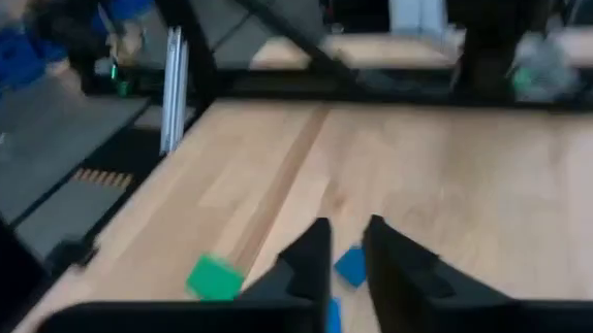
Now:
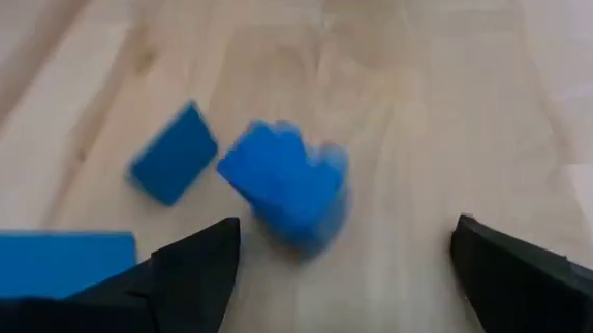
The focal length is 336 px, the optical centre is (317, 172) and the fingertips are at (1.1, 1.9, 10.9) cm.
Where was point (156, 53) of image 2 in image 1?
[343, 200]
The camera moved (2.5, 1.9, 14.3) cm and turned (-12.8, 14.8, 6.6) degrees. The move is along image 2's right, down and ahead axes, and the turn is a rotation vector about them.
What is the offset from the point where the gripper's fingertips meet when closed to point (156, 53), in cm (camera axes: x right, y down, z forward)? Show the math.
In image 1: (343, 200)
Lens distortion: small
Without the rotation = (343, 200) rotated by (12.8, -14.8, -6.6) degrees = (254, 126)
Shift in x = 254 − 156 = 98 px
Pixels from centre = 254 − 317 = -63 px
Depth = (focal length × move right − pixels from centre × move ahead) ÷ shift = (336 × 2.5 − (-63) × 14.3) ÷ 98 = (840 − (-900.9)) ÷ 98 = 1740.9 ÷ 98 = 17.8 cm
Right of the camera = (x − centre x) × depth ÷ focal length = (156 − 317) × 17.8 ÷ 336 = -8.5 cm
Down from the camera = (y − centre y) × depth ÷ focal length = (53 − 172) × 17.8 ÷ 336 = -6.3 cm
From the fingertips = (right, down, depth) − fingertips = (-8.5, -6.3, 17.8) − (1.1, 1.9, 10.9) = (-9.6, -8.2, 6.9) cm
Is that point where the fingertips would close? no
